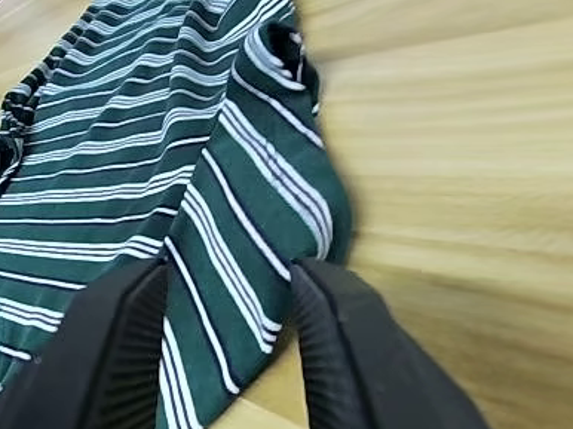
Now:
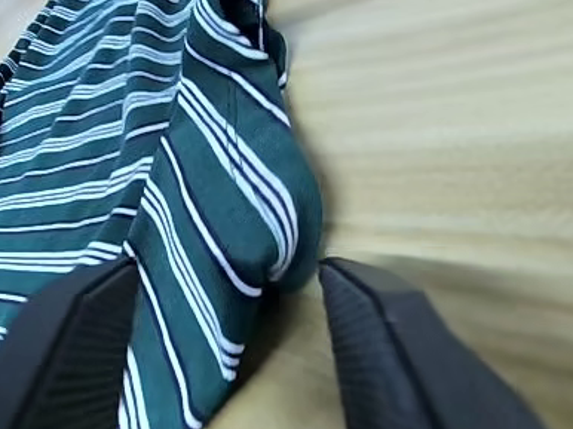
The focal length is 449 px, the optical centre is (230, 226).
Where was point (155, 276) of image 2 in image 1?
[194, 268]
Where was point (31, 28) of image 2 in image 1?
[67, 38]
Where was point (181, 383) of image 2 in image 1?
[220, 356]
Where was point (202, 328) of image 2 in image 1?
[241, 311]
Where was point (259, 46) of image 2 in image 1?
[297, 79]
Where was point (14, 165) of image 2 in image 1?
[47, 163]
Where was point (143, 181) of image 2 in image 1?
[183, 186]
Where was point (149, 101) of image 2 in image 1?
[191, 116]
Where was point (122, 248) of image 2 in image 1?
[163, 243]
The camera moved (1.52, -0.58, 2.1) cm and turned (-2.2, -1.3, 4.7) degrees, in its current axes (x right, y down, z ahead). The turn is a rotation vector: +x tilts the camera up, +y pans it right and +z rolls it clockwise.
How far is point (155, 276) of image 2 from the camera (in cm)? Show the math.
Match in image 1: (194, 268)
Lens distortion: small
Without the rotation = (194, 268) rotated by (2.2, 1.3, -4.7) degrees = (207, 253)
Disparity in x = 207 - 155 = 52 px
Pixels from centre = 207 - 230 = -23 px
Depth = (focal length * move right - pixels from centre * move ahead) / disparity = (449 * 1.52 - (-23) * 2.1) / 52 = (682.48 - (-48.3)) / 52 = 730.78 / 52 = 14.1 cm
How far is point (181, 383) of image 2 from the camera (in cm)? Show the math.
Match in image 1: (220, 356)
Lens distortion: small
Without the rotation = (220, 356) rotated by (2.2, 1.3, -4.7) degrees = (240, 337)
Disparity in x = 240 - 181 = 59 px
Pixels from centre = 240 - 230 = 10 px
Depth = (focal length * move right - pixels from centre * move ahead) / disparity = (449 * 1.52 - 10 * 2.1) / 59 = (682.48 - 21) / 59 = 661.48 / 59 = 11.2 cm
